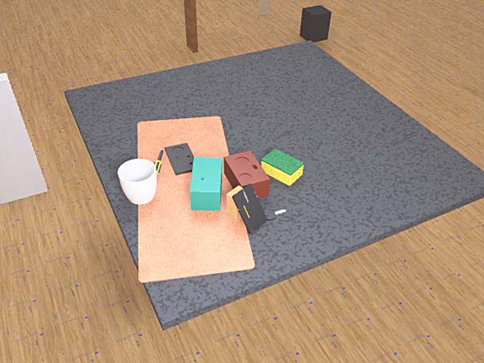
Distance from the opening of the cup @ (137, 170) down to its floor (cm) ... 7
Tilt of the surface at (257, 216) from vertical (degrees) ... 35
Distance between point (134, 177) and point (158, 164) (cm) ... 8
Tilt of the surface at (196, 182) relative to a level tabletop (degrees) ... 0
